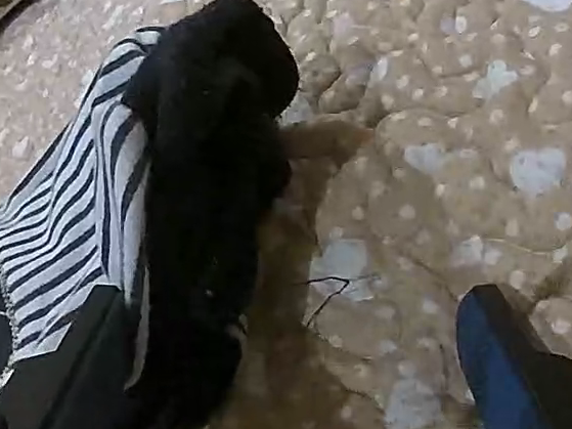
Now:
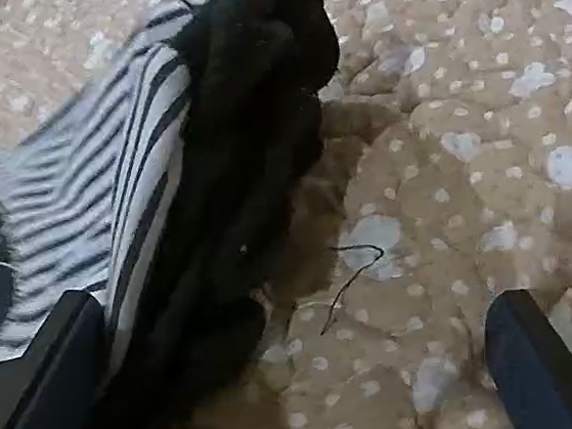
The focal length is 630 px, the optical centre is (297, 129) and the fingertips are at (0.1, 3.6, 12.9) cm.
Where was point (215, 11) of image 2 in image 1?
[162, 53]
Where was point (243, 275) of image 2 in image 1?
[215, 313]
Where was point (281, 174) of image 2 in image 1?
[247, 211]
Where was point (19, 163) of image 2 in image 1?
[10, 212]
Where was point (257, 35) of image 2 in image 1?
[206, 74]
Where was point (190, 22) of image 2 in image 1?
[141, 65]
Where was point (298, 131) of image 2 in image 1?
[258, 164]
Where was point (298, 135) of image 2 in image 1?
[258, 169]
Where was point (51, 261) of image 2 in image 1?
[43, 306]
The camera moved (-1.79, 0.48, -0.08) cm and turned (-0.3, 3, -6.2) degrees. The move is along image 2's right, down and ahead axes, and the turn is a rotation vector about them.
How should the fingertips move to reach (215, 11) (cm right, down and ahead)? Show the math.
In image 1: (162, 53)
Lens distortion: small
Corrected for the turn = (162, 53) rotated by (0.3, -3, 6.2) degrees = (136, 33)
Parallax in x = 136 - 215 = -79 px
Pixels from centre = 136 - 297 = -161 px
Depth = (focal length × move right - pixels from centre × move ahead) / parallax = (630 × (-1.79) - (-161) × (-0.08)) / (-79) = (-1127.7 - 12.88) / (-79) = -1140.58 / (-79) = 14.4 cm
Right of the camera = (x - centre x) × depth / focal length = (215 - 297) × 14.4 / 630 = -1.9 cm
Down from the camera = (y - centre y) × depth / focal length = (11 - 129) × 14.4 / 630 = -2.7 cm
Offset = (right, down, depth) - fingertips = (-1.9, -2.7, 14.4) - (0.1, 3.6, 12.9) = (-2.0, -6.3, 1.5) cm
Is that point where the fingertips would close? no
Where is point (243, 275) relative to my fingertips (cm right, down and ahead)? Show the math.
In image 1: (215, 313)
Lens distortion: small
Corrected for the turn = (215, 313) rotated by (0.3, -3, 6.2) degrees = (162, 299)
Parallax in x = 162 - 243 = -81 px
Pixels from centre = 162 - 297 = -135 px
Depth = (focal length × move right - pixels from centre × move ahead) / parallax = (630 × (-1.79) - (-135) × (-0.08)) / (-81) = (-1127.7 - 10.8) / (-81) = -1138.5 / (-81) = 14.1 cm
Right of the camera = (x - centre x) × depth / focal length = (243 - 297) × 14.1 / 630 = -1.2 cm
Down from the camera = (y - centre y) × depth / focal length = (275 - 129) × 14.1 / 630 = 3.3 cm
Offset = (right, down, depth) - fingertips = (-1.2, 3.3, 14.1) - (0.1, 3.6, 12.9) = (-1.3, -0.3, 1.2) cm
Is that point where the fingertips would close? maybe
